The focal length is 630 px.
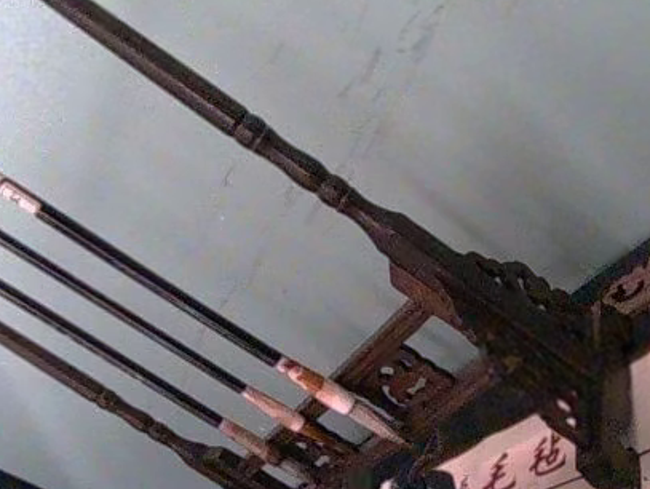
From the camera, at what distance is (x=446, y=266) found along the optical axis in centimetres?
25.6

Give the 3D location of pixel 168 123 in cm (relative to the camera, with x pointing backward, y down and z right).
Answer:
(-41.5, -7.6, -9.9)

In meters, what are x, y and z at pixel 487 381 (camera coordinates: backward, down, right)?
(-0.284, 0.063, 0.076)

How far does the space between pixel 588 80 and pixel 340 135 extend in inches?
5.47

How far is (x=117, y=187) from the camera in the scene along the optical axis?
0.466 m

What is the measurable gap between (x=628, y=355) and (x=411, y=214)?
157 millimetres

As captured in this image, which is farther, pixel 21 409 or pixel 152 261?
pixel 21 409

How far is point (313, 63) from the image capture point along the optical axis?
35.1 cm

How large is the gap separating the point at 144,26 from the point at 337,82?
0.116 meters

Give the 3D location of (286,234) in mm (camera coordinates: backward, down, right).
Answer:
(-441, -7, -26)

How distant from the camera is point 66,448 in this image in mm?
824

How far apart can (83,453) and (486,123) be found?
706 mm

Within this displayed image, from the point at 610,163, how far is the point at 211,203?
25.9 centimetres

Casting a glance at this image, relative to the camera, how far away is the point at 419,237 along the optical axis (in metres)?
0.258

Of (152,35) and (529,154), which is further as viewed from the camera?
(152,35)

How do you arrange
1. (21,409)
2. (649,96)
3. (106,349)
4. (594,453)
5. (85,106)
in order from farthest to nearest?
(21,409), (85,106), (106,349), (649,96), (594,453)

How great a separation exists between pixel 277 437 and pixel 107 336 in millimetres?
298

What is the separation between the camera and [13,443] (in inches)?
33.99

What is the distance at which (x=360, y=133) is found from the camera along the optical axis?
1.210 ft

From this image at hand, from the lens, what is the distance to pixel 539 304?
0.286 metres

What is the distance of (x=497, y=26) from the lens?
0.305 meters

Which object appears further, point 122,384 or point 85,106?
point 122,384

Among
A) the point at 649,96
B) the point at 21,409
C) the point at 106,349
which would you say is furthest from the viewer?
the point at 21,409
